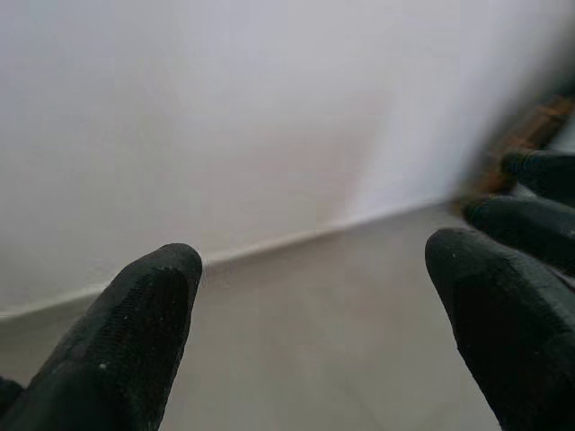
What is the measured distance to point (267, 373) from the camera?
824 millimetres

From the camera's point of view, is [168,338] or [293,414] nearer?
[168,338]

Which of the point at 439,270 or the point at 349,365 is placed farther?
the point at 349,365

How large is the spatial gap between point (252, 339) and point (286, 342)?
80mm

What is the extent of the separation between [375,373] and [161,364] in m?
0.90

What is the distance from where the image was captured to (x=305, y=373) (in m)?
0.84

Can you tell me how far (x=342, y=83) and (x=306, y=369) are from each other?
65.8 cm

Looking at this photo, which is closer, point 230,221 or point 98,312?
point 98,312

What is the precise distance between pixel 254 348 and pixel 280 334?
0.07 m

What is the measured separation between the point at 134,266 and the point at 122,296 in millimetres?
14

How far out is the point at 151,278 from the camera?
0.08m

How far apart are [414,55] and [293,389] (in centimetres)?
83.0

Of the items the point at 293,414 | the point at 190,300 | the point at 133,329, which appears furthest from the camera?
the point at 293,414

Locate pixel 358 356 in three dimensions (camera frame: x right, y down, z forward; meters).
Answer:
(0.165, 0.346, 0.893)

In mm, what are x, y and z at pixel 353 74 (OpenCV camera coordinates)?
(140, -312, 816)

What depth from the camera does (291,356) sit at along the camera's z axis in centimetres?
85.7

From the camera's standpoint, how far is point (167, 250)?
95 millimetres

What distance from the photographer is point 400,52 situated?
0.84 m

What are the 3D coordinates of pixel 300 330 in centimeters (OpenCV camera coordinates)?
(2.5, 28.8, 90.6)

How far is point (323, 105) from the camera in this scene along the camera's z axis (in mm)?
825

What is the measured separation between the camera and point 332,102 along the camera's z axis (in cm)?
83.4

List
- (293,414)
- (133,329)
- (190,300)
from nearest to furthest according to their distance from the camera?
(133,329) → (190,300) → (293,414)

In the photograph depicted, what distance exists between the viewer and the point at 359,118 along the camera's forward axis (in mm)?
917
